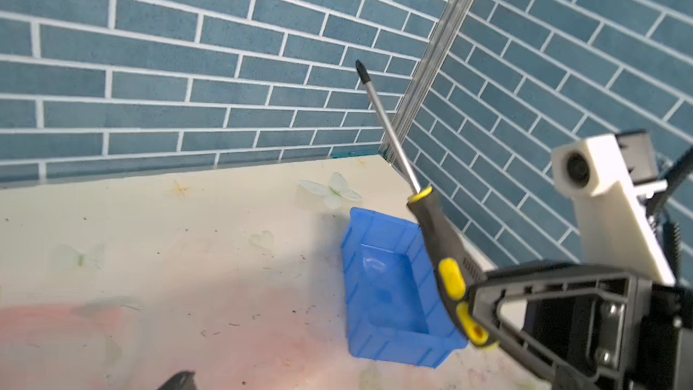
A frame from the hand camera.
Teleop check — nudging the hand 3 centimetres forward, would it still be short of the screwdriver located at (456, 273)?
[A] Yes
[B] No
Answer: A
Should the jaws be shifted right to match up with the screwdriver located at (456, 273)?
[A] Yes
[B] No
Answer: A
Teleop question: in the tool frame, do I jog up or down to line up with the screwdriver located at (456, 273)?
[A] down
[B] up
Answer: A
